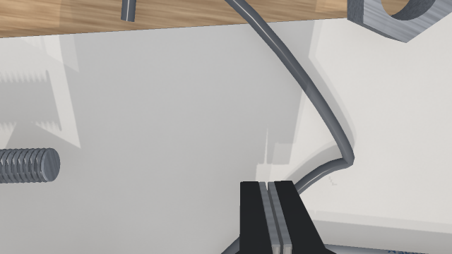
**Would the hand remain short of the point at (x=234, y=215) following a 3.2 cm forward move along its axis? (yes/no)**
no

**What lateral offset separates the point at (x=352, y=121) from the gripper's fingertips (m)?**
0.032 to the right

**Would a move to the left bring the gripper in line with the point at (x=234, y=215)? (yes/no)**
yes

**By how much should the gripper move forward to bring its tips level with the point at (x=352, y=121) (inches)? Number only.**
0.5

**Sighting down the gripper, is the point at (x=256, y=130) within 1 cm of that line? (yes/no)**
no

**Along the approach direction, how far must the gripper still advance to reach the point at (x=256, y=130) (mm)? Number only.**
13

